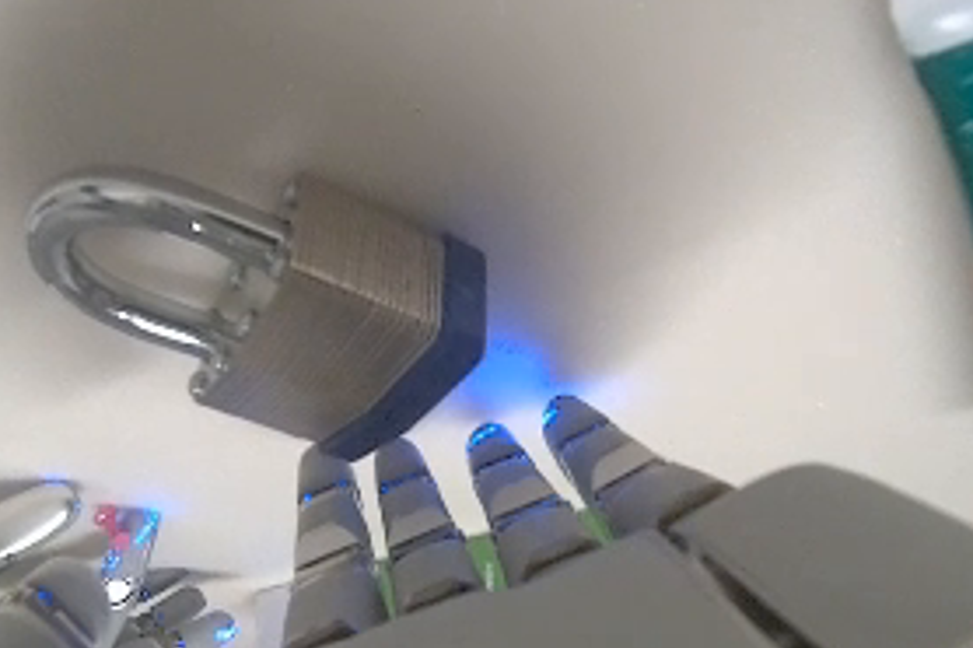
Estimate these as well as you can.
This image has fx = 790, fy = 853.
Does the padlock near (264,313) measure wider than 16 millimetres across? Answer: yes
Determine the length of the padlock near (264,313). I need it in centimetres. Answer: 7.1 centimetres
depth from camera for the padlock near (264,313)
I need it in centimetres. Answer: 12.0 centimetres
